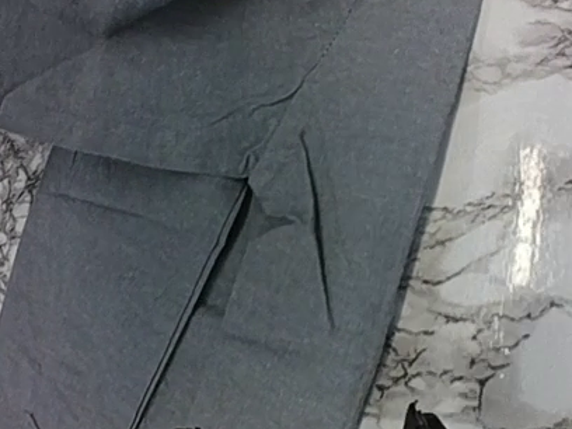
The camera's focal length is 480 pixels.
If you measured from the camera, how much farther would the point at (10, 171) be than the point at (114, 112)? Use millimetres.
approximately 101mm

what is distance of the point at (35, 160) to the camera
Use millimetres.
approximately 338mm

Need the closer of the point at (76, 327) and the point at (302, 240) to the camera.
the point at (302, 240)

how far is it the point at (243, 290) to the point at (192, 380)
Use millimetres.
approximately 53mm

